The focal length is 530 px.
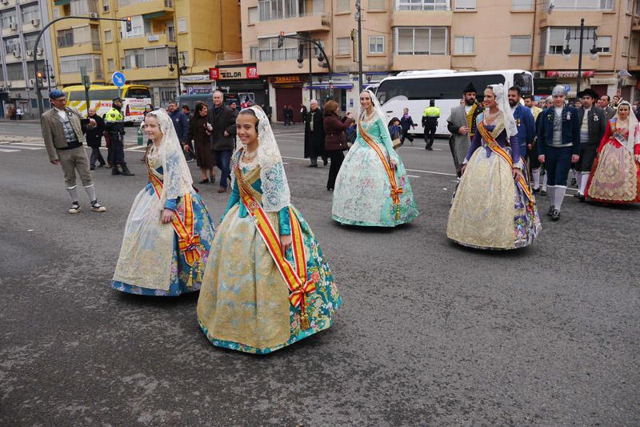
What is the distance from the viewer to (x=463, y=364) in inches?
143

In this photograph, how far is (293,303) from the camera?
3752 millimetres

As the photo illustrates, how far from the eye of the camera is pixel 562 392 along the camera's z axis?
10.7 feet

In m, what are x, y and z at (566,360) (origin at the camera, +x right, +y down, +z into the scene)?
(1.70, 1.01, 3.67)

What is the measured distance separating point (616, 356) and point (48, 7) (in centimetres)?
6697

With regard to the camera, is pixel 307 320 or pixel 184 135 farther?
pixel 184 135

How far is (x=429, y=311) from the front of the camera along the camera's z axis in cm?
453

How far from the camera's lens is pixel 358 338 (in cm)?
406

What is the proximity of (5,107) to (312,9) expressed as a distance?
45.0 meters

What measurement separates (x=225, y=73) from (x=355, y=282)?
43.9m

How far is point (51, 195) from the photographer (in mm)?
10367

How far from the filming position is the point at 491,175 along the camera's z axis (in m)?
6.09

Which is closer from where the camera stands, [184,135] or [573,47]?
[184,135]

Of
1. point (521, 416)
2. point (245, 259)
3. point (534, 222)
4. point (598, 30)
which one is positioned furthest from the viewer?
point (598, 30)

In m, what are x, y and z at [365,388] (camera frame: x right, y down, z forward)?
(0.28, 1.10, 3.35)

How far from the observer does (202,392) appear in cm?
332

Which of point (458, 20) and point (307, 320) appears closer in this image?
point (307, 320)

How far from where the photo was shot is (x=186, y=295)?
498 centimetres

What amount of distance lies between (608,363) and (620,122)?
21.8 feet

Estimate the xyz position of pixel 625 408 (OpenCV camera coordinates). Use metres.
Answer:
(1.77, 1.13, 3.10)

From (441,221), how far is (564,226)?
5.58 feet

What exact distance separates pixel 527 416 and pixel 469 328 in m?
1.20

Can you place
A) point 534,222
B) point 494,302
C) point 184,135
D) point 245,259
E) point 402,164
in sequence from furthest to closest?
1. point 184,135
2. point 402,164
3. point 534,222
4. point 494,302
5. point 245,259
